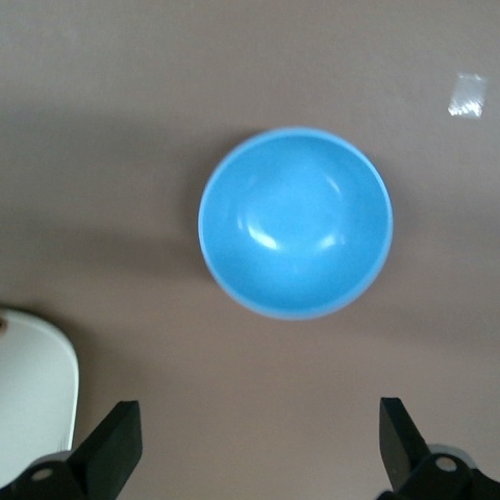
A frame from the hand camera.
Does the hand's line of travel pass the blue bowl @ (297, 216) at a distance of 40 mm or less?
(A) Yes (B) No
B
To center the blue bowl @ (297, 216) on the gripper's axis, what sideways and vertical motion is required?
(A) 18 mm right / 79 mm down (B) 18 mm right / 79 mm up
B
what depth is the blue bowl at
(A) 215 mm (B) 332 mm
B
